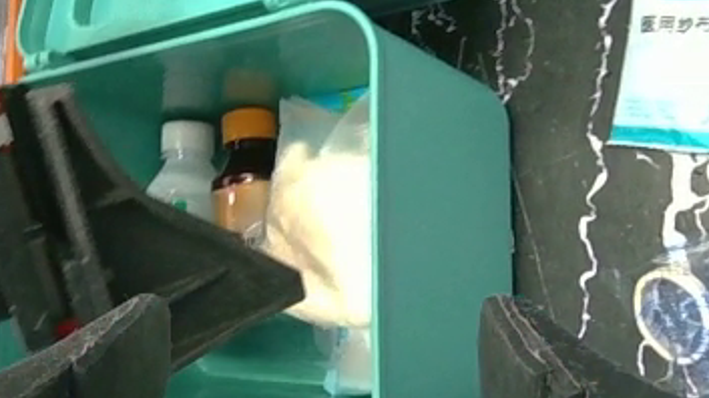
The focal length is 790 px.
Sighting down the gripper, is the kit near (434, 234) within 5 centimetres of that line? Return a boolean.
False
Robot self-check: advance 6 centimetres in gripper direction; still short of the kit near (434, 234)? Return a boolean.
True
